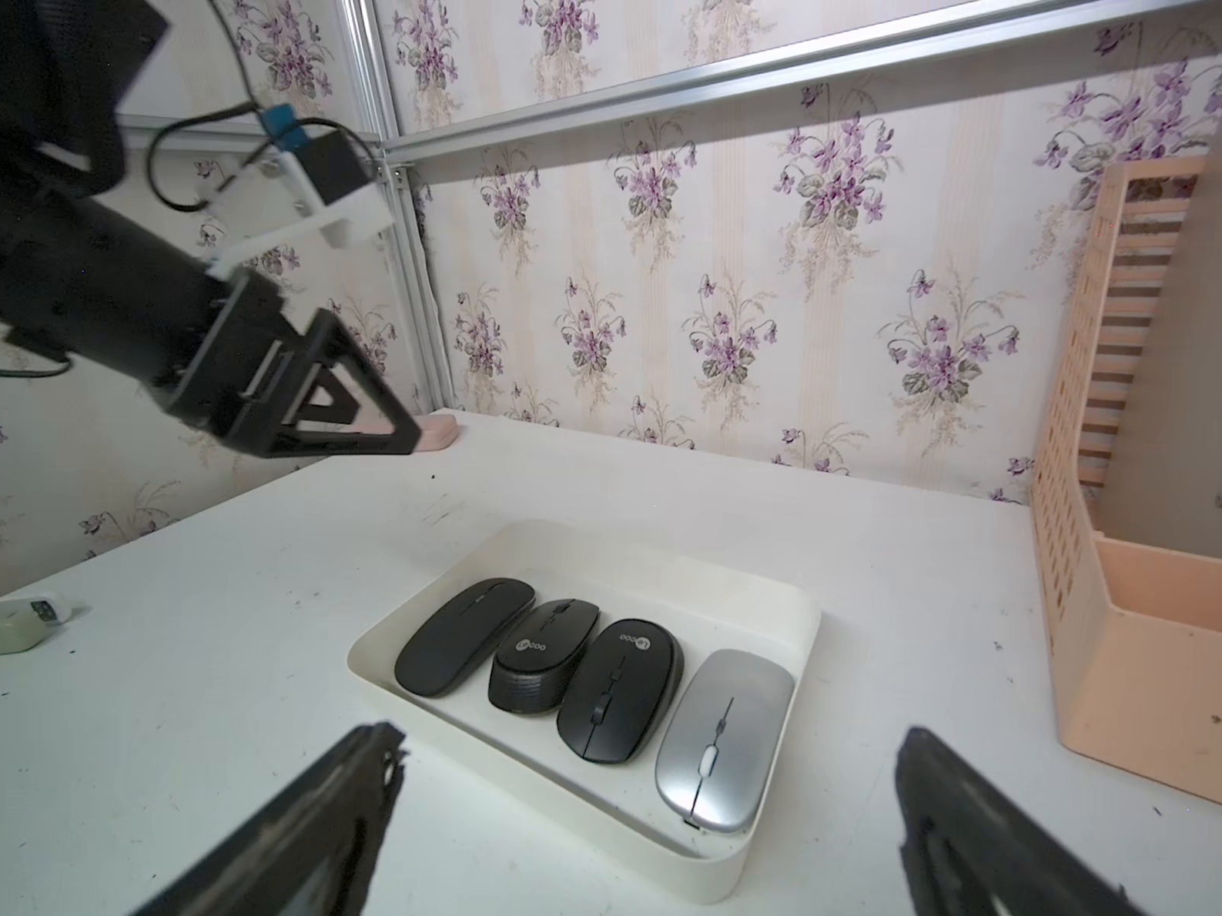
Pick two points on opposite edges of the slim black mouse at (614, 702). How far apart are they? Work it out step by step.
Actual size: about 8.9 cm
Edge pixels: (584, 758), (657, 625)
Apparent size = sqrt((657 - 584)^2 + (758 - 625)^2) = 152 px
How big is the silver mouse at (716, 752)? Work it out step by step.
Actual size: about 9.8 cm
Edge pixels: (695, 824), (746, 653)
Apparent size = sqrt((746 - 695)^2 + (824 - 653)^2) = 178 px
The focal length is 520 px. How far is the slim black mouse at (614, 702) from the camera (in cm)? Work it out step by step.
Distance from the camera = focal length * actual size / apparent size = 520 * 8.9 / 152 = 30.4 cm
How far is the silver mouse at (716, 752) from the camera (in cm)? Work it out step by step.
Distance from the camera = focal length * actual size / apparent size = 520 * 9.8 / 178 = 28.6 cm
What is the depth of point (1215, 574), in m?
0.264
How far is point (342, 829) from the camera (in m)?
0.081
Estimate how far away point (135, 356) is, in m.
0.224
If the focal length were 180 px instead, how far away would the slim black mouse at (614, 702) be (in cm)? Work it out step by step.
Distance from the camera = focal length * actual size / apparent size = 180 * 8.9 / 152 = 10.5 cm
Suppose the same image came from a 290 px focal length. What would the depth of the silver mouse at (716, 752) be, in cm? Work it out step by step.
Distance from the camera = focal length * actual size / apparent size = 290 * 9.8 / 178 = 16.0 cm
